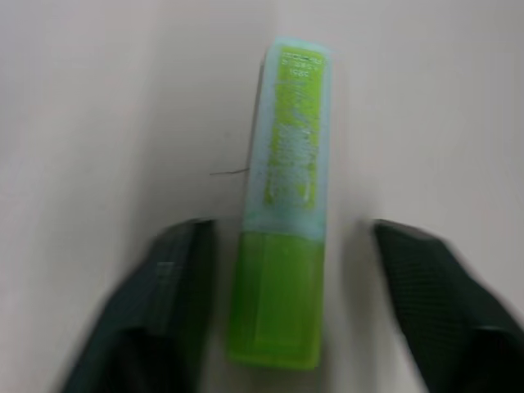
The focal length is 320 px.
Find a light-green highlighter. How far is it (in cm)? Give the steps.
Pixel: (286, 246)
Endpoints: (245, 201), (326, 207)
Size in pixels = √((326 − 245)² + (207 − 201)²) = 81 px
Actual size ≈ 2.3 cm
Distance from the camera = focal length × actual size / size in pixels = 320 × 2.3 / 81 = 9.1 cm
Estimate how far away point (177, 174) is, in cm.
10.2
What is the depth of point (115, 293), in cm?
6.1
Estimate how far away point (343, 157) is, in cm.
11.2
